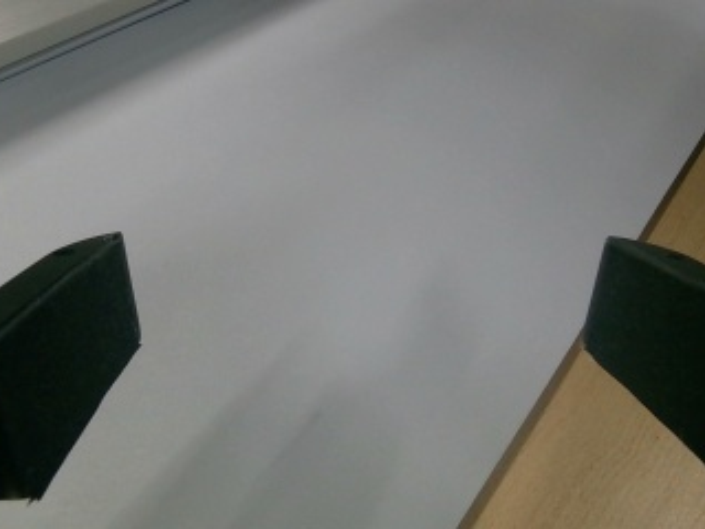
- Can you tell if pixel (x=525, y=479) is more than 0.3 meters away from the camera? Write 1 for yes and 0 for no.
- 0
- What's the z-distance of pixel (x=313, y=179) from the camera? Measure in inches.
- It's about 7 inches away.
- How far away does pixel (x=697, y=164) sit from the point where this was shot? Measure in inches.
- The camera is 9 inches from pixel (x=697, y=164).
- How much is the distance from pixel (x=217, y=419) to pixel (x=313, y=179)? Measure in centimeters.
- Estimated: 10 centimeters.
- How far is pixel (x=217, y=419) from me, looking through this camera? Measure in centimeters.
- 13 centimeters or so.
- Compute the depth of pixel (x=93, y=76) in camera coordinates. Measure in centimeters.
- Depth: 21 centimeters.
